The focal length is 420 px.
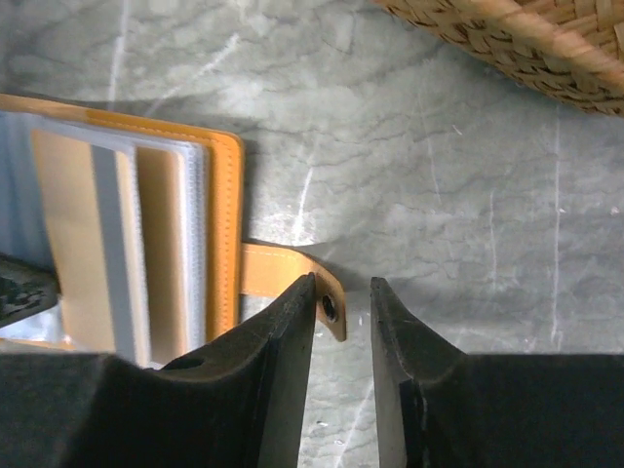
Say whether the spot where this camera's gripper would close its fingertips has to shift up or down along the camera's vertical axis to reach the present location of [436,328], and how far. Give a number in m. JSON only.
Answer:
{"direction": "down", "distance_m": 0.019}

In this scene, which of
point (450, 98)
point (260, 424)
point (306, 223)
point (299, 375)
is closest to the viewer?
point (260, 424)

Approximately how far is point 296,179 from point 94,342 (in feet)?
0.36

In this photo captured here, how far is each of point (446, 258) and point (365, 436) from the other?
0.295ft

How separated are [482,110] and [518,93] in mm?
13

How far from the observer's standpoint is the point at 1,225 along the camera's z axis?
175mm

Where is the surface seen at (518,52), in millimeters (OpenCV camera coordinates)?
(46, -40, 89)

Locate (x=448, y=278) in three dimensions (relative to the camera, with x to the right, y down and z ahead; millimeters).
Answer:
(52, 17, 156)

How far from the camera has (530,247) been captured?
0.15m

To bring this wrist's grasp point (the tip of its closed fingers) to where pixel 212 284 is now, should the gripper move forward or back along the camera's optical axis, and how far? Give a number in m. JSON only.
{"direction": "forward", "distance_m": 0.019}

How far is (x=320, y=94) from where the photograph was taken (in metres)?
0.14

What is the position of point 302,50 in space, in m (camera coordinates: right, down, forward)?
(-0.003, -0.061, 0.141)

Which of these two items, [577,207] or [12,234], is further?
[12,234]

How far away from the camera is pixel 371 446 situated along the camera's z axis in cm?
18.6

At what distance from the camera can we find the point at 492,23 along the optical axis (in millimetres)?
78

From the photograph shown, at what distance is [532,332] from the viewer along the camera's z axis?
0.16 metres

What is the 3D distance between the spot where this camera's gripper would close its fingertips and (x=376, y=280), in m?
0.02

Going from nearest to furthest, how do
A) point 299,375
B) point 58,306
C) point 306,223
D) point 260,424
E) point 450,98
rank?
point 260,424 < point 299,375 < point 450,98 < point 306,223 < point 58,306

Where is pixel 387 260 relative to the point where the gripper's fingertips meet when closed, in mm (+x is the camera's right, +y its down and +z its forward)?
(18, -8, 9)

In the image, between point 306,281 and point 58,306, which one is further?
point 58,306

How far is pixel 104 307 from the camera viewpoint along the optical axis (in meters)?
0.17

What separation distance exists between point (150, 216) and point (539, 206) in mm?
137

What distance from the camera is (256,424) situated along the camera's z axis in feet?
0.23

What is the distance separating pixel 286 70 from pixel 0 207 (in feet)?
0.40

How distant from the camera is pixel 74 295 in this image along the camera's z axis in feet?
0.58

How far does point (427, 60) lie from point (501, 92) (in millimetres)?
27

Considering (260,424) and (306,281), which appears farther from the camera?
(306,281)
